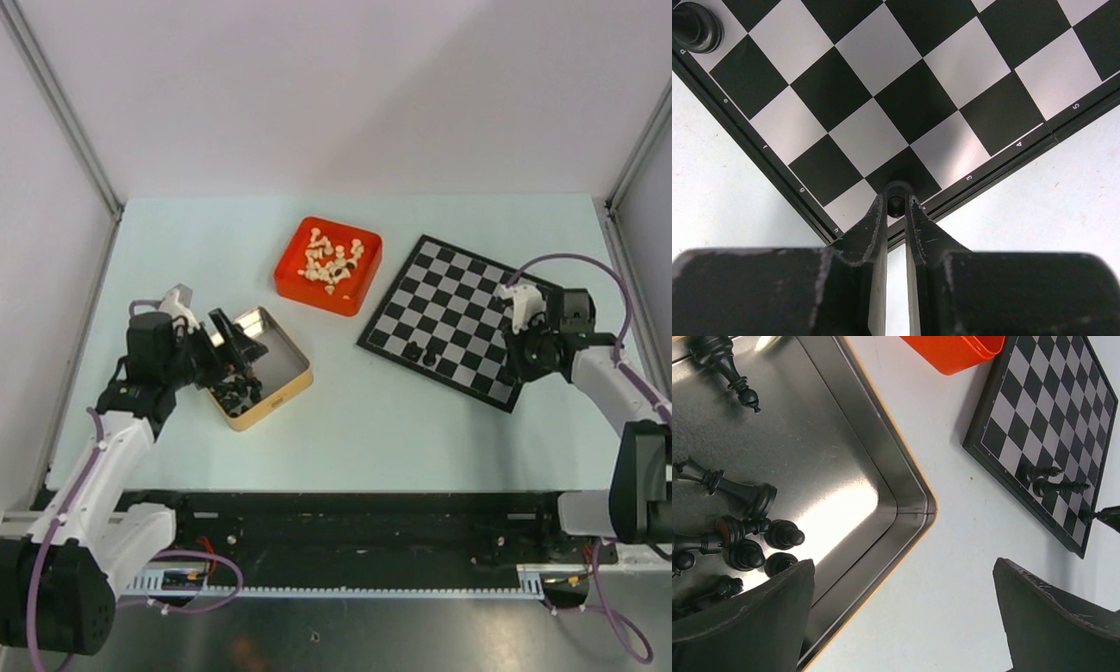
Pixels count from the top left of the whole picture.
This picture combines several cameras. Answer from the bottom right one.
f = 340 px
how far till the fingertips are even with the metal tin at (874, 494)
That'd be 12.0 cm.
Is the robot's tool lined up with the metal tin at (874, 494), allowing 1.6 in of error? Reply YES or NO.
NO
